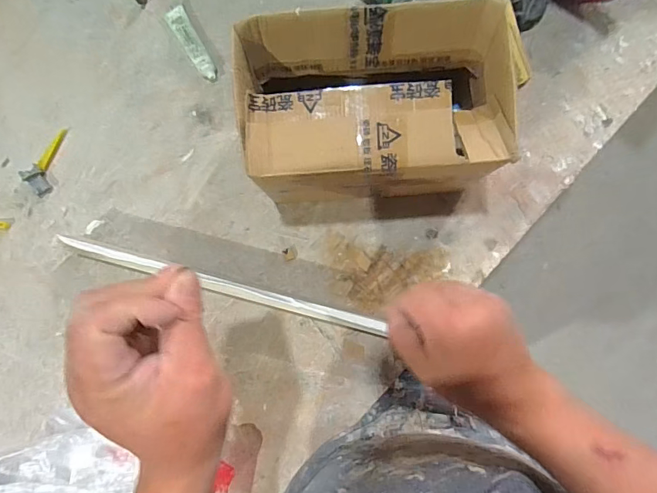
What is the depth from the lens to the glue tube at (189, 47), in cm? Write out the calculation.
Edge pixels: (172, 8), (213, 82)
Physical size across the view ≈ 10.0 cm
Size in the image = sqrt((213 - 172)^2 + (82 - 8)^2) = 85 px
Focal length ≈ 430 px
Depth = focal length * physical size / size in the image = 430 * 10.0 / 85 = 50.6 cm
